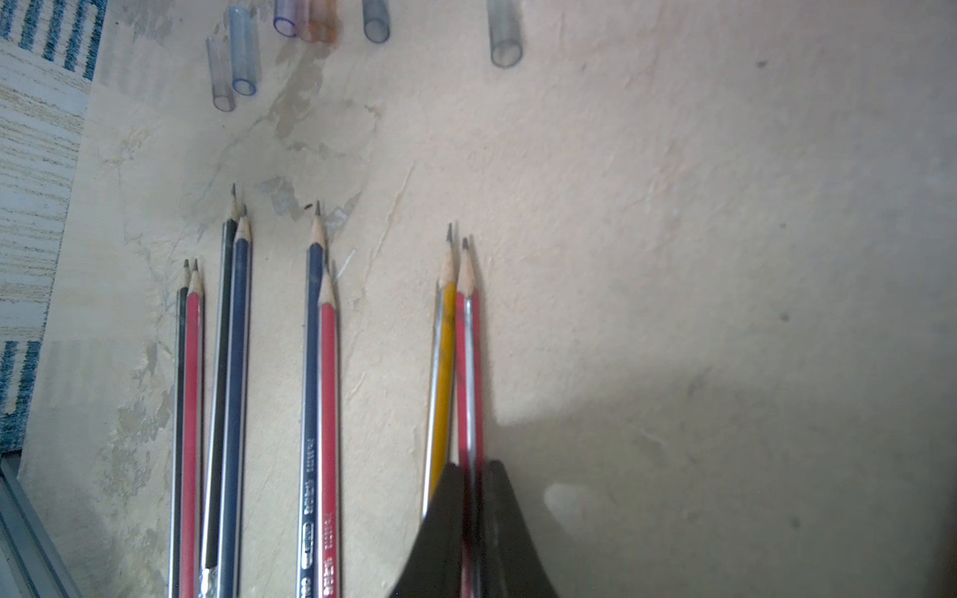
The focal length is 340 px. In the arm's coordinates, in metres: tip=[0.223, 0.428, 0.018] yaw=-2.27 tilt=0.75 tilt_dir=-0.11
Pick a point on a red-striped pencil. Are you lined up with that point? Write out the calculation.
Red-striped pencil: at (466, 297)
Going straight down, the gripper lands at: (482, 482)
Error right in the picture ≈ -0.003 m
Error up in the picture ≈ 0.051 m
Picture right, in the arm's axes = (cos(yaw), sin(yaw)) = (cos(-2.27), sin(-2.27)) = (-0.644, -0.765)
Picture up, in the arm's axes = (-sin(yaw), cos(yaw)) = (0.765, -0.644)
Move = error right · picture right + error up · picture up = -0.003 · (-0.644, -0.765) + 0.051 · (0.765, -0.644) = (0.041, -0.031) m
Goal = tip + move = (0.223, 0.428) + (0.041, -0.031) = (0.264, 0.397) m
Length of the move = √(0.041² + (-0.031)²) = 0.051 m
Lined up (within 0.02 m)? 0.051 ≥ 0.02, so no
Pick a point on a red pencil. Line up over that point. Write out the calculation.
Red pencil: at (330, 567)
Going straight down, the gripper lands at: (482, 482)
Error right in the picture ≈ -0.057 m
Error up in the picture ≈ -0.035 m
Picture right, in the arm's axes = (cos(yaw), sin(yaw)) = (cos(-2.27), sin(-2.27)) = (-0.644, -0.765)
Picture up, in the arm's axes = (-sin(yaw), cos(yaw)) = (0.765, -0.644)
Move = error right · picture right + error up · picture up = -0.057 · (-0.644, -0.765) + (-0.035) · (0.765, -0.644) = (0.010, 0.066) m
Goal = tip + move = (0.223, 0.428) + (0.010, 0.066) = (0.233, 0.494) m
Length of the move = √(0.010² + 0.066²) = 0.067 m
Lined up before the move (within 0.02 m)? 0.067 ≥ 0.02, so no
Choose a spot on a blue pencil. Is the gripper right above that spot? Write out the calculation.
Blue pencil: at (227, 563)
Going straight down, the gripper lands at: (482, 482)
Error right in the picture ≈ -0.122 m
Error up in the picture ≈ -0.051 m
Picture right, in the arm's axes = (cos(yaw), sin(yaw)) = (cos(-2.27), sin(-2.27)) = (-0.644, -0.765)
Picture up, in the arm's axes = (-sin(yaw), cos(yaw)) = (0.765, -0.644)
Move = error right · picture right + error up · picture up = -0.122 · (-0.644, -0.765) + (-0.051) · (0.765, -0.644) = (0.040, 0.126) m
Goal = tip + move = (0.223, 0.428) + (0.040, 0.126) = (0.263, 0.554) m
Length of the move = √(0.040² + 0.126²) = 0.132 m
Lined up (within 0.02 m)? 0.132 ≥ 0.02, so no
